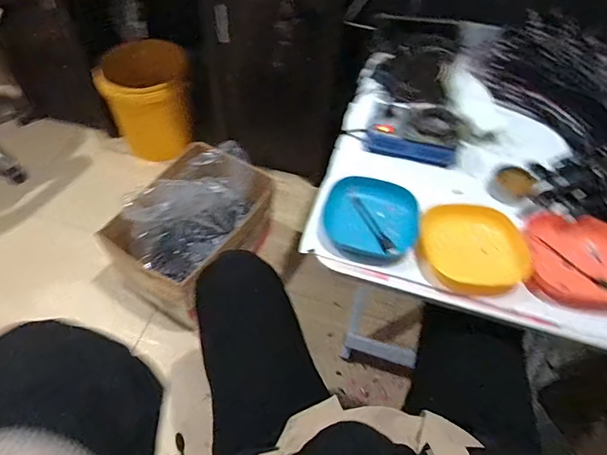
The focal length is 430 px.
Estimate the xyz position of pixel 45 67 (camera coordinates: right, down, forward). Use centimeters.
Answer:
(-85.9, -53.3, 137.6)

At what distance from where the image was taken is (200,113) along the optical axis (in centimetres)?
127.4

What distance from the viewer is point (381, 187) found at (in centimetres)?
69.9

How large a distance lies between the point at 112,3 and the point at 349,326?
102.1cm

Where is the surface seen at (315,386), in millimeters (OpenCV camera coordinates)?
(16, 244, 669)

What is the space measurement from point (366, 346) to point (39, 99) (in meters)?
1.355

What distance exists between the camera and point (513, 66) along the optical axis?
90.6cm

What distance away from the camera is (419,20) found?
883mm

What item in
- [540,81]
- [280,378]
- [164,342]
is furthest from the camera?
[164,342]

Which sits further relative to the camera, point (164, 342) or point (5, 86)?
point (5, 86)

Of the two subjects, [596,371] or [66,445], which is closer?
[66,445]

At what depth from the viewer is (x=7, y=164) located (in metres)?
1.310

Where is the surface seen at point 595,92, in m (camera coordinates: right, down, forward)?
(0.530, -0.248, 0.849)

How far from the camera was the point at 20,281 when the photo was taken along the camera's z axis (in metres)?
1.163

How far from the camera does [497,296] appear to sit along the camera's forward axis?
2.013 feet

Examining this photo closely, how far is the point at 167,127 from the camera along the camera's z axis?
4.327 feet

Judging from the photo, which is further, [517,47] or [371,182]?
[517,47]

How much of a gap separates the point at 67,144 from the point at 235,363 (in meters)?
1.108

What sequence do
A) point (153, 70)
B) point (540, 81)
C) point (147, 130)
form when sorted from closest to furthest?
point (540, 81), point (153, 70), point (147, 130)

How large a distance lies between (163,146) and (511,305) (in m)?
1.110

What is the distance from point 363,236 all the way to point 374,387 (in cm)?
52.4

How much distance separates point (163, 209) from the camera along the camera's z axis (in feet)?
3.004

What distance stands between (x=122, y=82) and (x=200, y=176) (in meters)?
0.414
